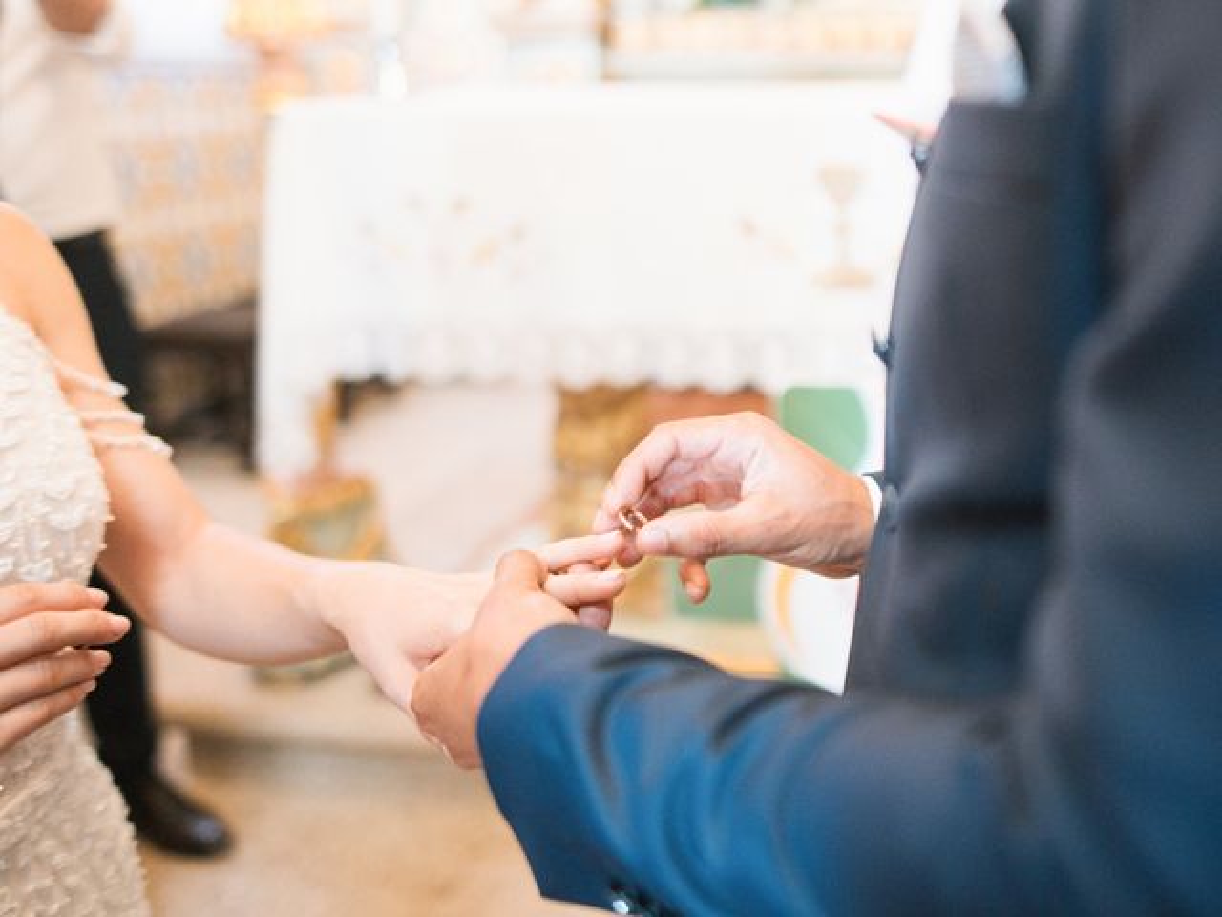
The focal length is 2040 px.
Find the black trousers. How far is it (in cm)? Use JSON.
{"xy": [128, 654], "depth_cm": 330.6}
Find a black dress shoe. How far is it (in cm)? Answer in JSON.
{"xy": [172, 818], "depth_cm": 335.3}
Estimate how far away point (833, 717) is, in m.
1.773
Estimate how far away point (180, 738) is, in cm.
371.6
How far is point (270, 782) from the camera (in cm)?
356.8
